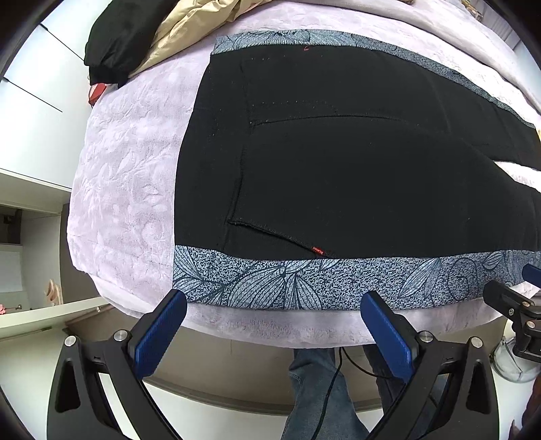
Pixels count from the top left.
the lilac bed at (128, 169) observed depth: 0.23m
